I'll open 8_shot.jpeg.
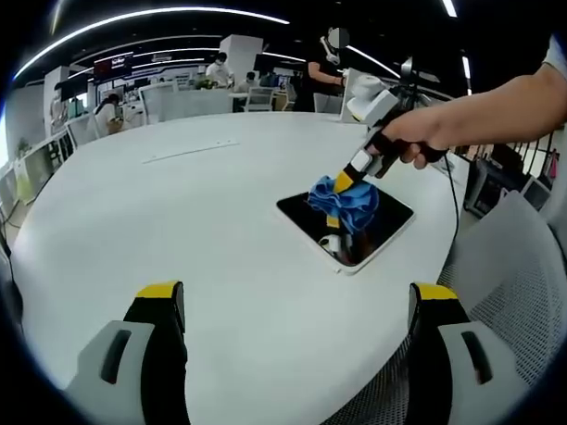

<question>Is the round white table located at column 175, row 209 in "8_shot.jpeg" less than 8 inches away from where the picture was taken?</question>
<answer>No</answer>
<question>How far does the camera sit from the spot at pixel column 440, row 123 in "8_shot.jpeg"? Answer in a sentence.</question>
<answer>I'd estimate 7.0 inches.</answer>
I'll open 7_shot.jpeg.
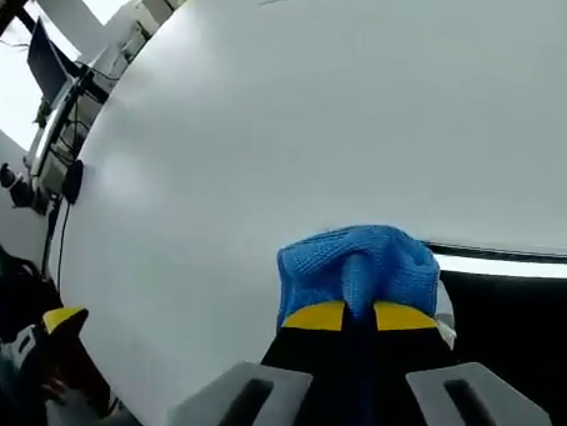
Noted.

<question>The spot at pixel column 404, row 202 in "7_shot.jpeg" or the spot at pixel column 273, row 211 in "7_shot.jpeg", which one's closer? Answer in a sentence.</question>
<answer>The nearer one is the spot at pixel column 404, row 202 in "7_shot.jpeg".</answer>
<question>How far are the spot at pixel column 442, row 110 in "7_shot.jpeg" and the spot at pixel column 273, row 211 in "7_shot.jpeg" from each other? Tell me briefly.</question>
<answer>About 5.4 inches.</answer>
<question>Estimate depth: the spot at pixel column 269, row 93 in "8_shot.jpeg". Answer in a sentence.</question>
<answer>The spot at pixel column 269, row 93 in "8_shot.jpeg" sits about 122.6 inches away.</answer>
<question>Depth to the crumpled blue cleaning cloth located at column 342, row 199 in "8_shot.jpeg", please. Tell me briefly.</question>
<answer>Estimated at 12.2 inches.</answer>
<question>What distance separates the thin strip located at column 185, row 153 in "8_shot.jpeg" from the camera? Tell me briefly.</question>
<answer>20.5 inches or so.</answer>
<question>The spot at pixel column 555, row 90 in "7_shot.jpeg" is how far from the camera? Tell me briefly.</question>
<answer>4.0 inches or so.</answer>
